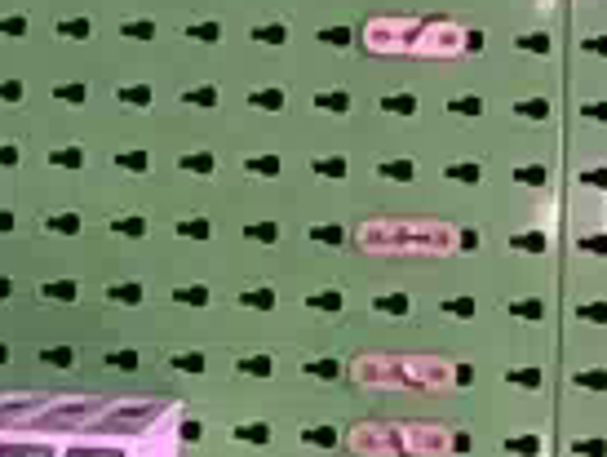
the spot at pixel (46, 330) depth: 722 mm
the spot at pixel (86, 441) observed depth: 570 mm
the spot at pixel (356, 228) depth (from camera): 714 mm
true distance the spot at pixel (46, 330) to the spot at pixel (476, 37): 398 mm
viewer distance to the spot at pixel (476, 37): 743 mm
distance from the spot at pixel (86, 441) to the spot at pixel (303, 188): 249 mm
